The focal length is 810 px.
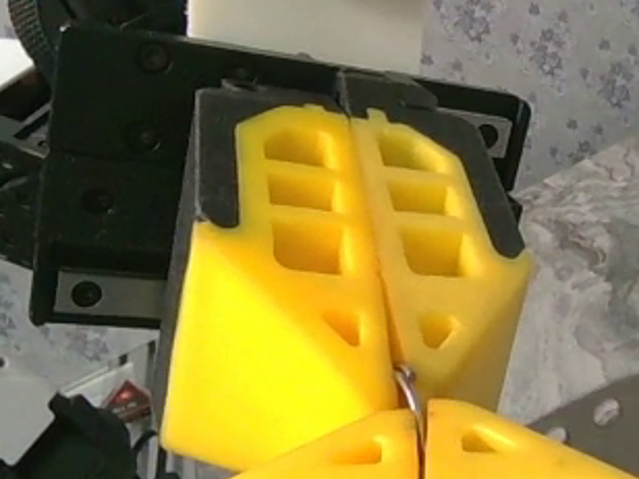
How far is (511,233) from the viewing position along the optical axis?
12.7cm

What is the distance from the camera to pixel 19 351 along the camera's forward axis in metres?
0.810

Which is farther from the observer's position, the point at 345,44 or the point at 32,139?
the point at 32,139

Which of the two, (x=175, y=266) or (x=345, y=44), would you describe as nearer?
(x=175, y=266)

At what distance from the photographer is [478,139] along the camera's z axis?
0.146 m

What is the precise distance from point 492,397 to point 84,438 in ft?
1.371

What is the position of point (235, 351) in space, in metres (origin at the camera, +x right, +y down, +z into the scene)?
(-0.011, 0.014, 0.109)

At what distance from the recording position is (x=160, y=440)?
0.398 feet

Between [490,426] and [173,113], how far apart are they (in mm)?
96

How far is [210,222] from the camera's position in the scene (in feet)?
0.368

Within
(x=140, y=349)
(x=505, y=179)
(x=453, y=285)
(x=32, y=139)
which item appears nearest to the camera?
(x=453, y=285)

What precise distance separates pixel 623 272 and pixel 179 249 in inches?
21.03

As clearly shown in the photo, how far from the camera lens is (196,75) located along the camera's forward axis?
6.10 inches

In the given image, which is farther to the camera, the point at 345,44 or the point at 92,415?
the point at 92,415

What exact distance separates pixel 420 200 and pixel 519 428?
5.4 centimetres

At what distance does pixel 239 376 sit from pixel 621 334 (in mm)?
493

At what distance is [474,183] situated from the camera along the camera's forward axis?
13.4cm

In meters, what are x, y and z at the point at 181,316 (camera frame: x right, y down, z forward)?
(-0.018, 0.010, 0.113)

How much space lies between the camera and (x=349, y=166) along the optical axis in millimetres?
130

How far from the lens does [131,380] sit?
77.9cm

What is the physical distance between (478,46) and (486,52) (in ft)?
0.036

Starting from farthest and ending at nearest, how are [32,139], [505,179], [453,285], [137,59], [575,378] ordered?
[575,378] → [32,139] → [505,179] → [137,59] → [453,285]

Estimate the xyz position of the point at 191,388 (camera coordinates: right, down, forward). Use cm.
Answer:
(-1.7, 2.0, 11.4)
